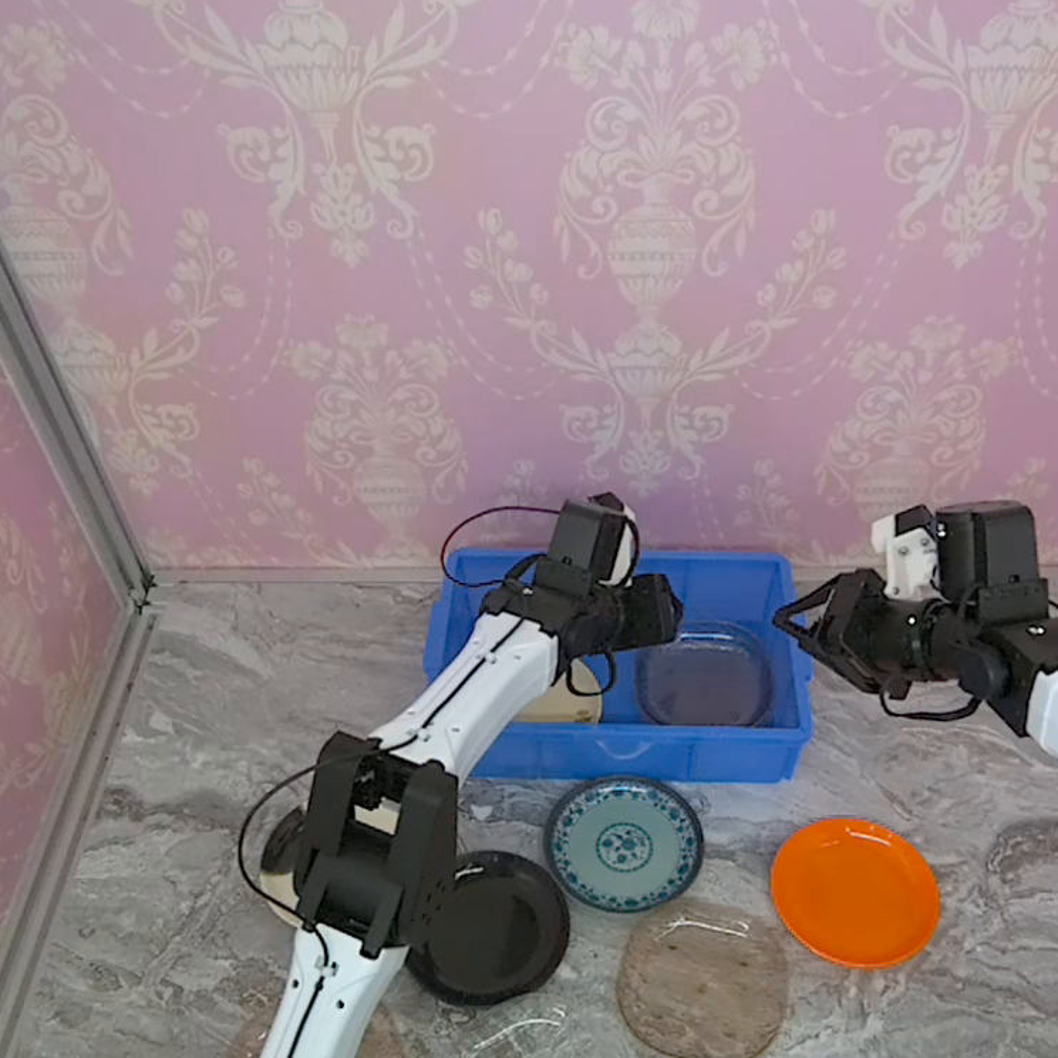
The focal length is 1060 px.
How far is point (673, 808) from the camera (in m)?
1.03
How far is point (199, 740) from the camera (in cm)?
109.6
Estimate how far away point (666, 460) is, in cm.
114.7
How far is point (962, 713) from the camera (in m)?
0.75
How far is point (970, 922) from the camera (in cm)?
95.8
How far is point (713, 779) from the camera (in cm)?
105.9
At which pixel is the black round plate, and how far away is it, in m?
(458, 940), 0.937 m
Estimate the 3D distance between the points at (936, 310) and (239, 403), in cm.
70.1
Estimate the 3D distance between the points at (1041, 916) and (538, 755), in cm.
48.8
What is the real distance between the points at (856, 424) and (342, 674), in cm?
61.2
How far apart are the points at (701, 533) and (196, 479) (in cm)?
57.3
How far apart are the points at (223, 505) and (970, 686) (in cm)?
86.1
